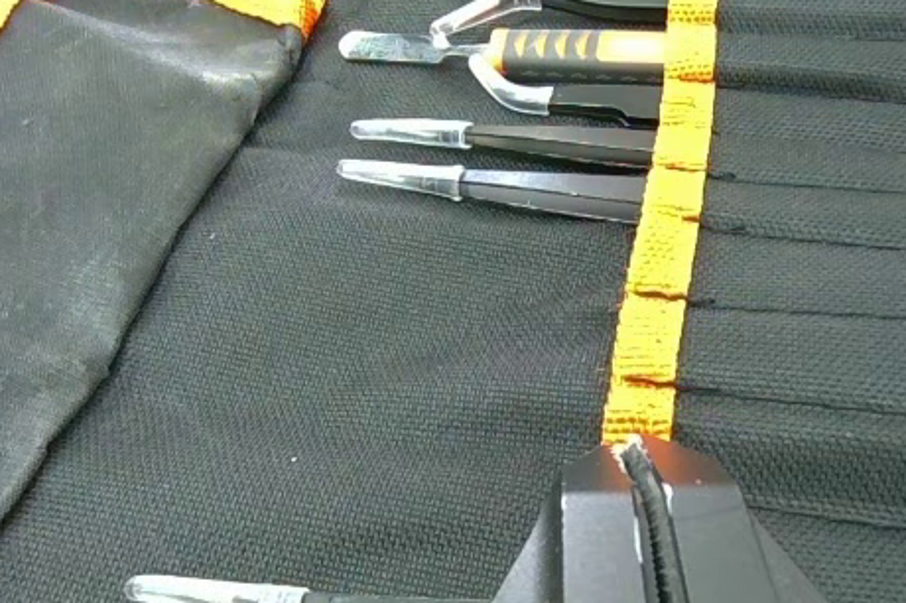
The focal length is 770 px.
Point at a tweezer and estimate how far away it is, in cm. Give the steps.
Location: (568, 142)
Edges: (351, 126), (651, 149)
Apparent span = √((651 − 351)² + (149 − 126)²) = 301 px
True span ≈ 6.2 cm
Depth = focal length × true span / apparent span = 770 × 6.2 / 301 = 15.9 cm
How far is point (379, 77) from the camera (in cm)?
16.9
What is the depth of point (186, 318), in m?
0.131
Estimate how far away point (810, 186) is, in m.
0.137
